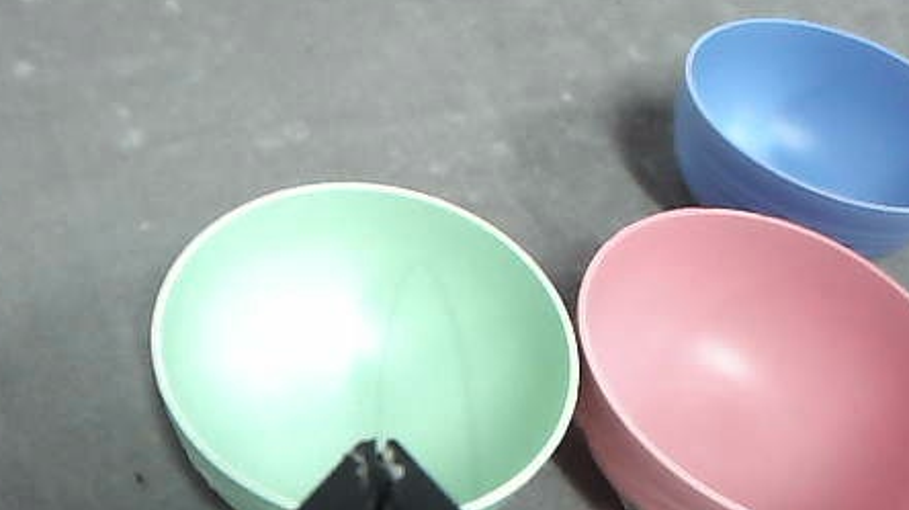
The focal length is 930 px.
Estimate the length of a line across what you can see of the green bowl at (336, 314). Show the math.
Physical size ≈ 15.0 cm
Edges: (154, 365), (573, 340)
Size in the image = √((573 - 154)² + (365 - 340)²) = 420 px
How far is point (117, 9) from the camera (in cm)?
57.1
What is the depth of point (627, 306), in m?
0.418
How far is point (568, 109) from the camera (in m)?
0.559
